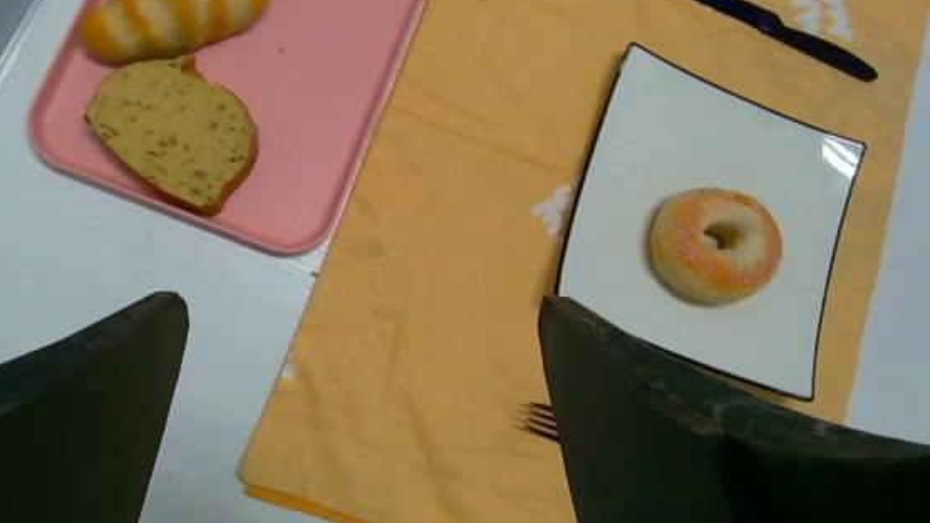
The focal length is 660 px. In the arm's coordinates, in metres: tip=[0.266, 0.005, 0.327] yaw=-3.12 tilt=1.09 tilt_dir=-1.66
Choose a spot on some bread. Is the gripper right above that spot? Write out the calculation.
Bread: at (181, 129)
Where the gripper would land: (289, 345)
Offset right in the picture ≈ -0.076 m
Offset up in the picture ≈ 0.142 m
Picture right, in the arm's axes = (cos(yaw), sin(yaw)) = (cos(-3.12), sin(-3.12)) = (-1.000, -0.022)
Picture up, in the arm's axes = (-sin(yaw), cos(yaw)) = (0.022, -1.000)
Move = offset right * picture right + offset up * picture up = -0.076 * (-1.000, -0.022) + 0.142 * (0.022, -1.000) = (0.079, -0.140) m
Goal = tip + move = (0.266, 0.005) + (0.079, -0.140) = (0.345, -0.135) m
Length of the move = sqrt(0.079^2 + (-0.140)^2) = 0.161 m
Lined up (within 0.02 m)? 0.161 >= 0.02, so no
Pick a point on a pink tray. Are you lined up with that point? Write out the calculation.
Pink tray: at (315, 66)
Where the gripper would land: (289, 345)
Offset right in the picture ≈ 0.013 m
Offset up in the picture ≈ 0.203 m
Picture right, in the arm's axes = (cos(yaw), sin(yaw)) = (cos(-3.12), sin(-3.12)) = (-1.000, -0.022)
Picture up, in the arm's axes = (-sin(yaw), cos(yaw)) = (0.022, -1.000)
Move = offset right * picture right + offset up * picture up = 0.013 * (-1.000, -0.022) + 0.203 * (0.022, -1.000) = (-0.009, -0.203) m
Goal = tip + move = (0.266, 0.005) + (-0.009, -0.203) = (0.257, -0.198) m
Length of the move = sqrt((-0.009)^2 + (-0.203)^2) = 0.203 m
Lined up (within 0.02 m)? 0.203 >= 0.02, so no
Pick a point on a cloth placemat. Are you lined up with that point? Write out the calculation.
Cloth placemat: at (386, 434)
Where the gripper would land: (289, 345)
Offset right in the picture ≈ 0.068 m
Offset up in the picture ≈ -0.060 m
Picture right, in the arm's axes = (cos(yaw), sin(yaw)) = (cos(-3.12), sin(-3.12)) = (-1.000, -0.022)
Picture up, in the arm's axes = (-sin(yaw), cos(yaw)) = (0.022, -1.000)
Move = offset right * picture right + offset up * picture up = 0.068 * (-1.000, -0.022) + (-0.060) * (0.022, -1.000) = (-0.069, 0.059) m
Goal = tip + move = (0.266, 0.005) + (-0.069, 0.059) = (0.197, 0.064) m
Length of the move = sqrt((-0.069)^2 + 0.059^2) = 0.091 m
Lined up (within 0.02 m)? 0.091 >= 0.02, so no
